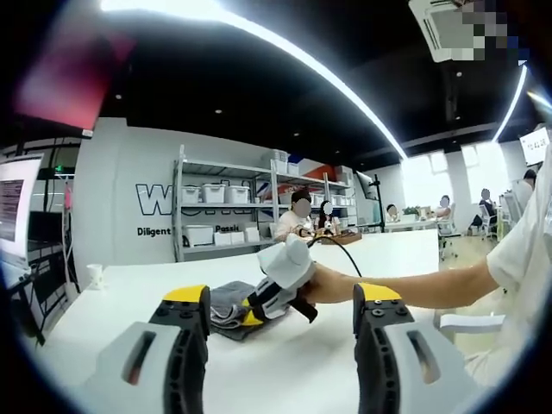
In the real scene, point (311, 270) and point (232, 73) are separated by 8.5 feet, point to point.
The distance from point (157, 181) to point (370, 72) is 12.2 feet.
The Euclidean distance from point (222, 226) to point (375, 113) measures 10.9 feet.
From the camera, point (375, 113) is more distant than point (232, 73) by 2.1 feet.
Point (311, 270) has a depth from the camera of 0.9 feet.
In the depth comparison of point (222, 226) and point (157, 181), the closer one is point (157, 181).
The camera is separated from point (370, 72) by 6.5 feet.
